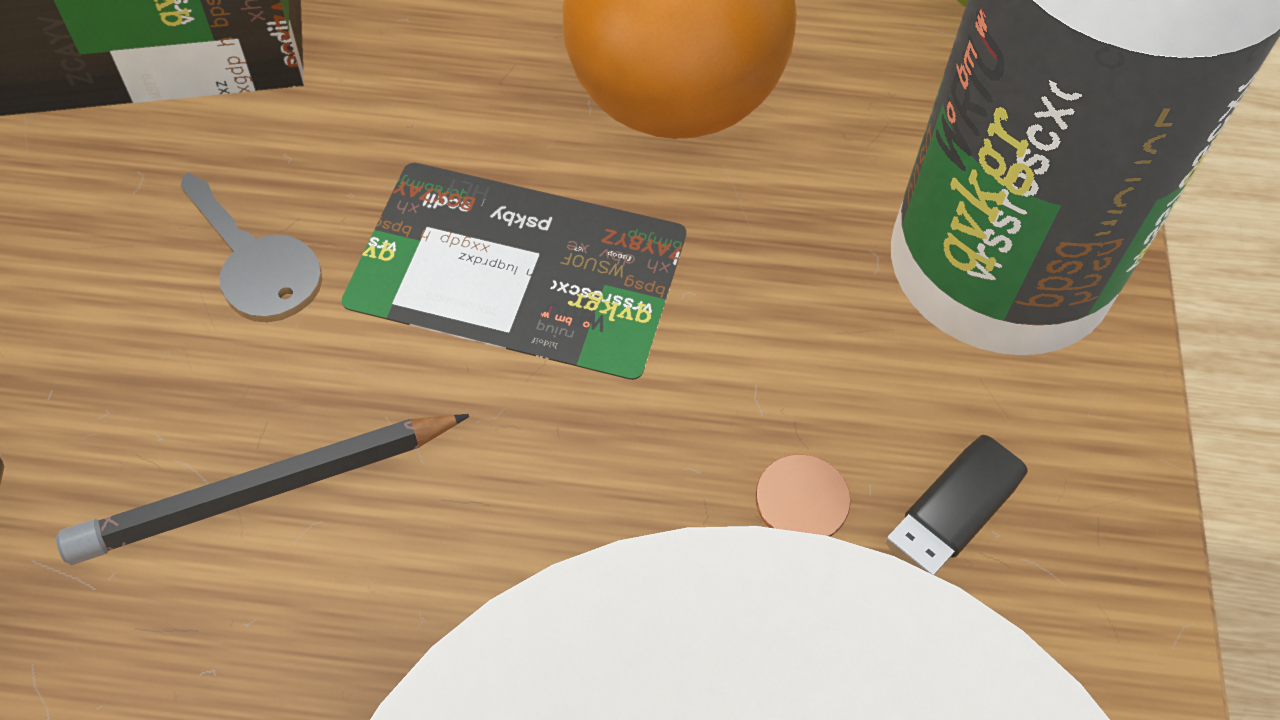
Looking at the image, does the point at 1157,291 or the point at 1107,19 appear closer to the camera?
the point at 1107,19

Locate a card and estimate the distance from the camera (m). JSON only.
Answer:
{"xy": [518, 270], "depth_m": 0.354}

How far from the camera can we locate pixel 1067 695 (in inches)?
10.77

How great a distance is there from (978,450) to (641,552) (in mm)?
94

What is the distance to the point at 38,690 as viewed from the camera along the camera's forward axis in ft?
0.95

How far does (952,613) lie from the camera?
0.930ft

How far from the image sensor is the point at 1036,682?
276mm

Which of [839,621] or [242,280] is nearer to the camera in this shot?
[839,621]

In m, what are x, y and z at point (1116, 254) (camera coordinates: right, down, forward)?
(0.117, -0.026, 0.308)

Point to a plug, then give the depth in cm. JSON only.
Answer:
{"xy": [957, 505], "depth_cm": 31.1}

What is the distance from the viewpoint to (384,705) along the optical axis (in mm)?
268

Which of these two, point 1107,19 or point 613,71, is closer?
point 1107,19

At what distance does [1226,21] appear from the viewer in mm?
242

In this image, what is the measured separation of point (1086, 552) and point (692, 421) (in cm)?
10.4

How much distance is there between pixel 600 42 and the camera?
0.34 m

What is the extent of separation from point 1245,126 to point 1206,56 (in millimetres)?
1381

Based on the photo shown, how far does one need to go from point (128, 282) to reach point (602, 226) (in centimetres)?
13.3

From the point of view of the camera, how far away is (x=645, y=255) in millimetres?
358

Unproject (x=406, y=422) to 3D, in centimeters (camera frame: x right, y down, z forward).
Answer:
(-5.9, 1.6, 31.9)
